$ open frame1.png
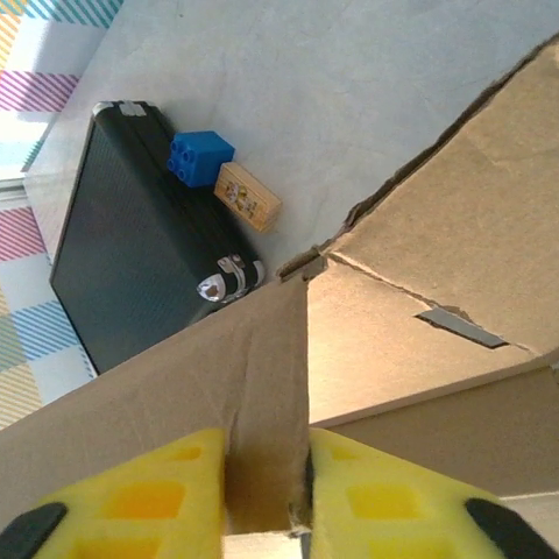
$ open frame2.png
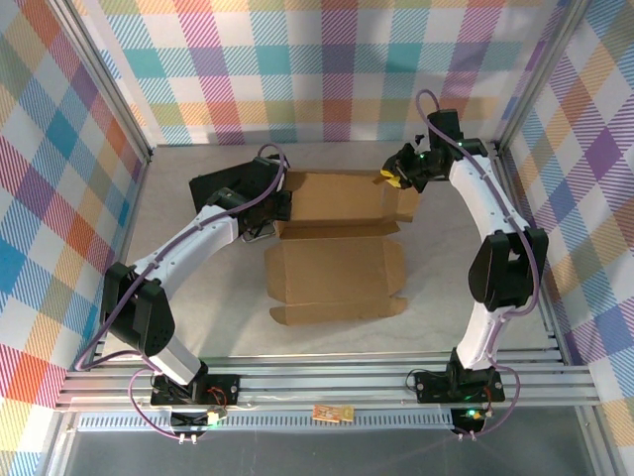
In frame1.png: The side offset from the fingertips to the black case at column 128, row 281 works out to 12.3 centimetres to the left.
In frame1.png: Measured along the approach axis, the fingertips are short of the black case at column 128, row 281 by 31.5 centimetres.
